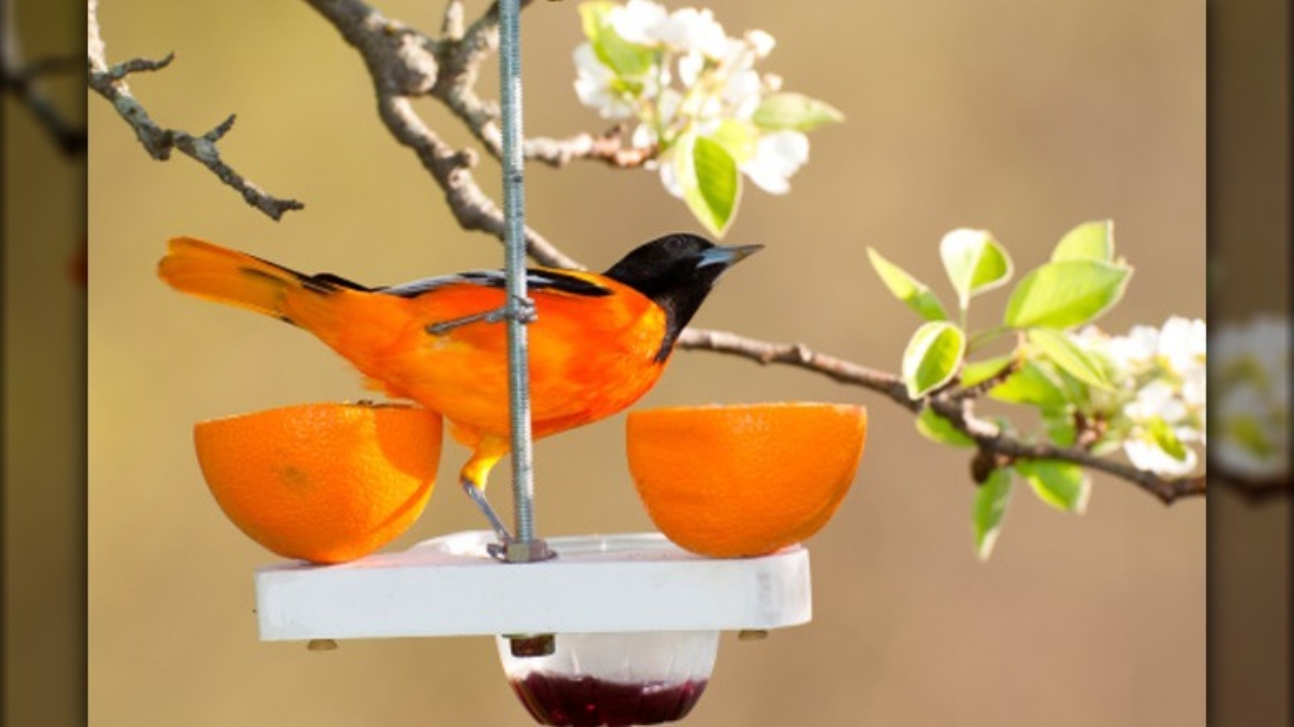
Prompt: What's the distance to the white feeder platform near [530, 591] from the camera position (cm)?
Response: Roughly 86.8 cm from the viewpoint.

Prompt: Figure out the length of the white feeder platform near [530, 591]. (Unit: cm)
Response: Best guess, 16.6 cm.

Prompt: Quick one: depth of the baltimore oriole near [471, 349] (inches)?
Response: 35.2 in, roughly.

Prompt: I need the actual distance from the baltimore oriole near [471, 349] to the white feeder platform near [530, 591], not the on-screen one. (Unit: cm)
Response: Best guess: 8.0 cm.

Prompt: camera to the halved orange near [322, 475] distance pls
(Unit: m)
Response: Roughly 0.874 m from the viewpoint.

